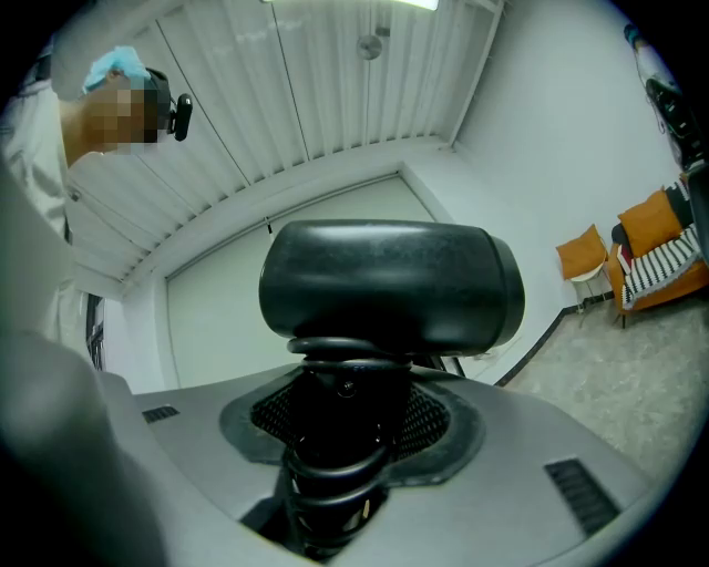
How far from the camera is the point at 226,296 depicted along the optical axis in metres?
1.579

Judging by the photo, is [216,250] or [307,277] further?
[216,250]

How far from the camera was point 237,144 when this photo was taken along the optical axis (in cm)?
115.4

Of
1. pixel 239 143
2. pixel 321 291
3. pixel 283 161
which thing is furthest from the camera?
pixel 283 161

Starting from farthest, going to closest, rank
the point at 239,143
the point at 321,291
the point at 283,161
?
the point at 283,161, the point at 239,143, the point at 321,291

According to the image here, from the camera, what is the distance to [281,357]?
1.385m

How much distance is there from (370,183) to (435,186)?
2.596 ft

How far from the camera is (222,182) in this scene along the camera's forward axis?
141.2 centimetres

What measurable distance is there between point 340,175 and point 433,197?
107.7 centimetres

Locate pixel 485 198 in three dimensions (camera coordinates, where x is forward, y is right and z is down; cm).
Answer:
(157.5, 163.3, -97.7)

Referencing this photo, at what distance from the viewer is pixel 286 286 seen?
0.076m

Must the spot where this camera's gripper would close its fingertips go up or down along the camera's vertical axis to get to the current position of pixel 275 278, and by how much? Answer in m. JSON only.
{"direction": "up", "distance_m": 0.054}

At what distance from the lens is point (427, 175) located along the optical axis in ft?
5.584

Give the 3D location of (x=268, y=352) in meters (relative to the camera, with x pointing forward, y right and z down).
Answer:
(1.398, -0.760, 0.681)

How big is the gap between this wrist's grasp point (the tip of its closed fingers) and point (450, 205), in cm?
199.6

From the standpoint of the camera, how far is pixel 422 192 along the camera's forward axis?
1.743 meters

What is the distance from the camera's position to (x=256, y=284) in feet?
5.269

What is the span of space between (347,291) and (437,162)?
2.577m

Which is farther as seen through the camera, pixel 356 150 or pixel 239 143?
pixel 356 150

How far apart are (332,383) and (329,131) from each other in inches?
85.21

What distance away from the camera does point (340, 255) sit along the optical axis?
78 millimetres

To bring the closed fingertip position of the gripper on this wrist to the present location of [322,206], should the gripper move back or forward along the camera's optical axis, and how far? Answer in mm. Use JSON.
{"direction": "forward", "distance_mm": 1761}

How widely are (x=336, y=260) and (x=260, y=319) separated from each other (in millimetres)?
1706

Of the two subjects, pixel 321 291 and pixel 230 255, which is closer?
pixel 321 291

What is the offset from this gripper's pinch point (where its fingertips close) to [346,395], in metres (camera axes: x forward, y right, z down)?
(-0.019, 0.005, 0.016)

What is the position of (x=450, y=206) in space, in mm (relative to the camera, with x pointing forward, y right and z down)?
(1549, 1068, -783)

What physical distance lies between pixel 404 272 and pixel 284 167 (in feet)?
7.125
